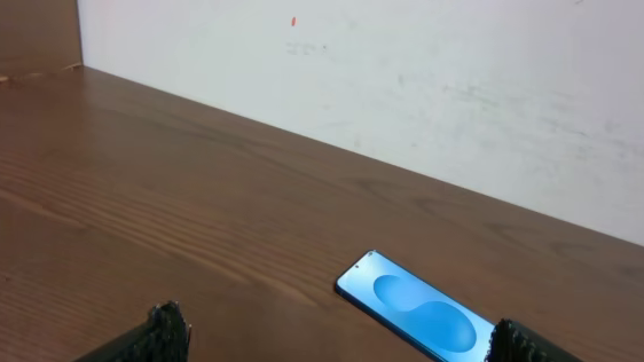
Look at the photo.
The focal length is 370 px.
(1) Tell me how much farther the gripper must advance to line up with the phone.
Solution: 18.1 cm
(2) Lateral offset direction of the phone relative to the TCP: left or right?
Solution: Right
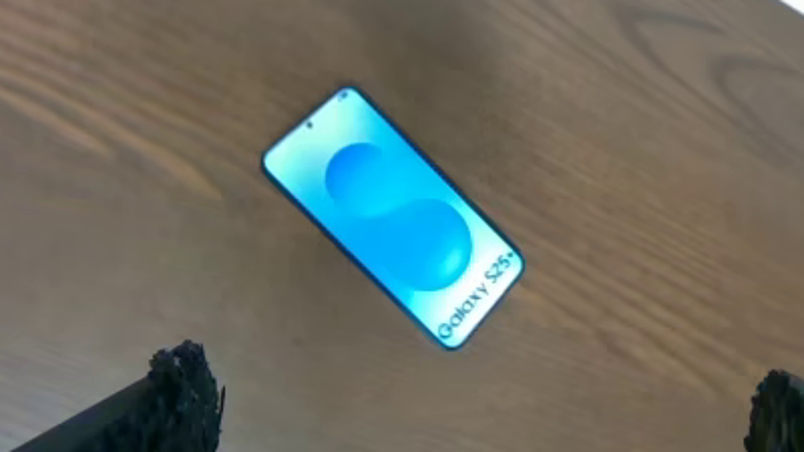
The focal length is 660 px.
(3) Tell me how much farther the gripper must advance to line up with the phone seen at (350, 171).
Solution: 27.2 cm
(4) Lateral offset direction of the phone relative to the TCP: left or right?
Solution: Left
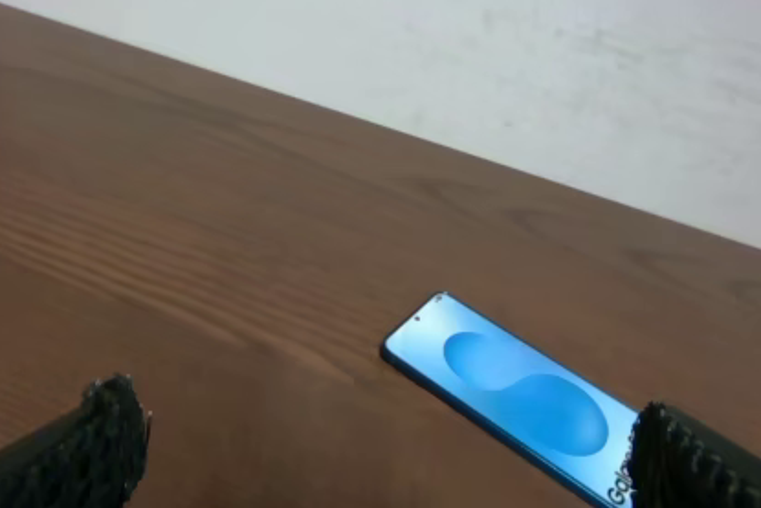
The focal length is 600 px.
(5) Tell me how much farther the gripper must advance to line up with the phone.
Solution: 18.1 cm
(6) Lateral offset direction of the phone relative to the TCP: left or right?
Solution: Right
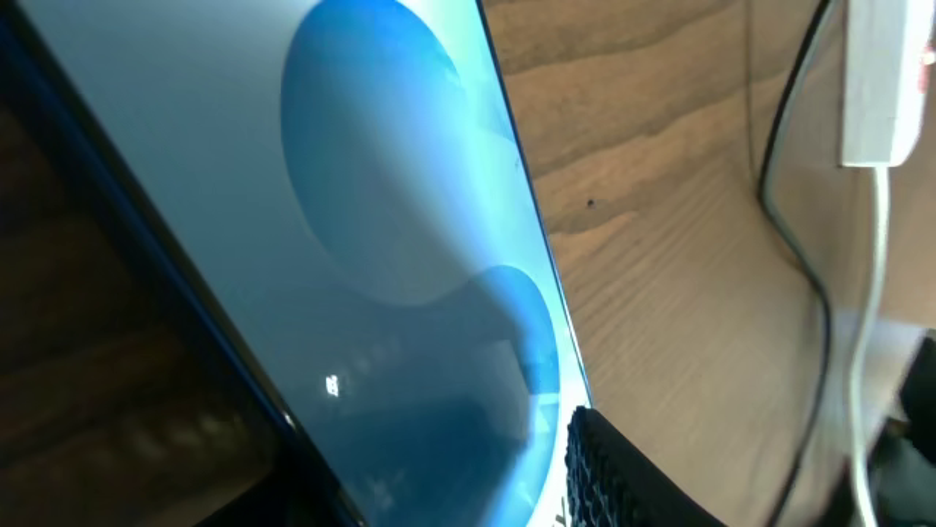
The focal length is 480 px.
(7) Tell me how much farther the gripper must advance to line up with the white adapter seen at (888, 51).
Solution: 18.2 cm
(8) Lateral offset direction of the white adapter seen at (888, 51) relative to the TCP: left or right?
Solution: Right
